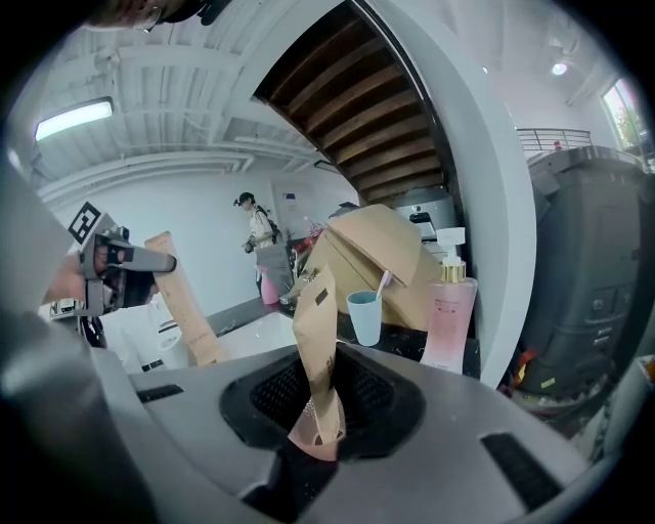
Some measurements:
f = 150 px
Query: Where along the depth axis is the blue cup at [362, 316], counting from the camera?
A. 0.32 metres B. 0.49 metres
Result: A
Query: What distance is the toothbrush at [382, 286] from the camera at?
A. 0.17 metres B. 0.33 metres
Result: B
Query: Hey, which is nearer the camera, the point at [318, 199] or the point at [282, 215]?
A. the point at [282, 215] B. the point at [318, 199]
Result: A
